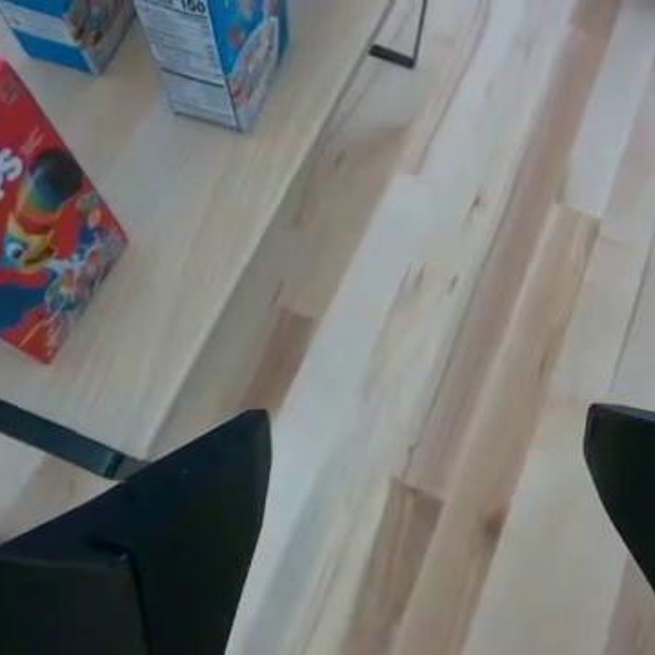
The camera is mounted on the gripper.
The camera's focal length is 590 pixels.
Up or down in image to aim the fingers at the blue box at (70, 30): up
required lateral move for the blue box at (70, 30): left
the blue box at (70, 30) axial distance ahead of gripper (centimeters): 22.6
